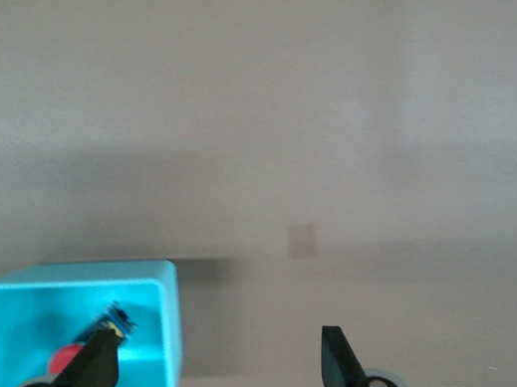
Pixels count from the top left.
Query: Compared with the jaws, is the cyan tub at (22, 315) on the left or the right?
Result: Pretty sure it's left.
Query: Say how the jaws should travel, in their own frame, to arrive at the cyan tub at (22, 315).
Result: Shift 17.9 centimetres left, 5.5 centimetres down and 15.7 centimetres forward.
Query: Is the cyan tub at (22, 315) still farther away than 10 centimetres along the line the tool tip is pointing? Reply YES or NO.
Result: YES
